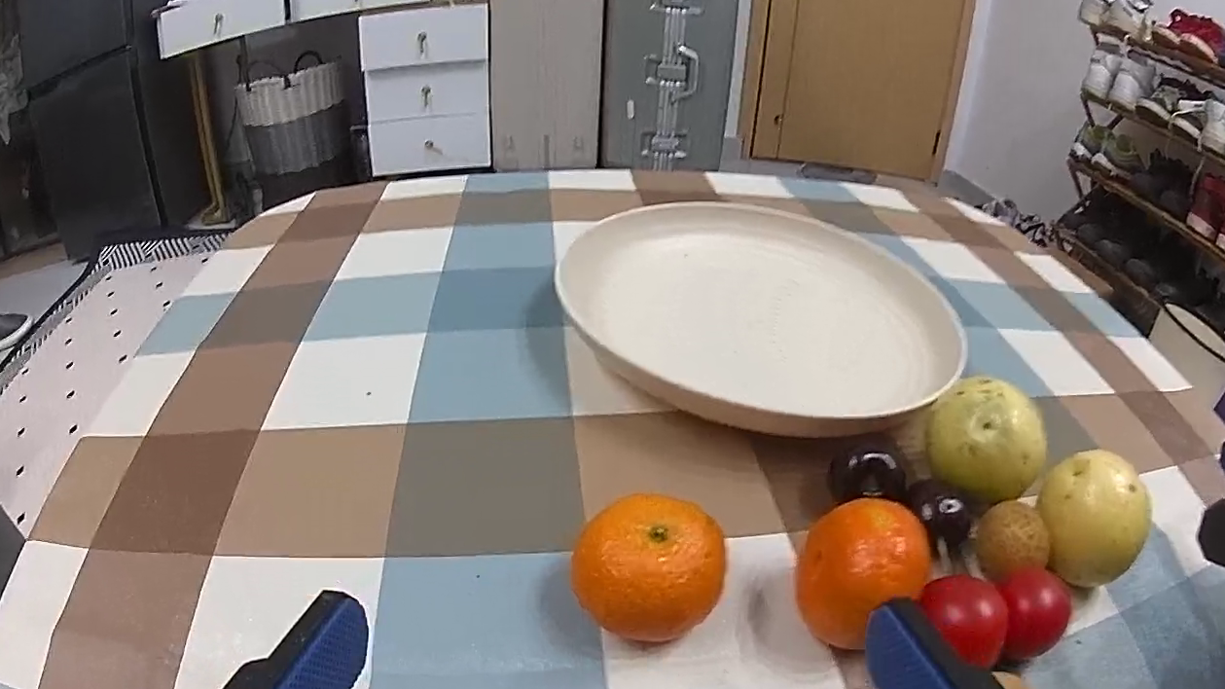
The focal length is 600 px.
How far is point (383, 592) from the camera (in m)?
0.168
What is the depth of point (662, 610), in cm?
14.3
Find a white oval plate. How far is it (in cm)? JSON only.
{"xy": [769, 322], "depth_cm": 28.7}
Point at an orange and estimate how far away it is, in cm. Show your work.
Location: (650, 560)
Edge pixels: (572, 555), (723, 580)
Size in the image = √((723 - 572)² + (580 - 555)²) = 153 px
Actual size ≈ 3.9 cm
Depth = focal length · actual size / size in the image = 600 · 3.9 / 153 = 15.3 cm
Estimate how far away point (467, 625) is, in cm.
16.2
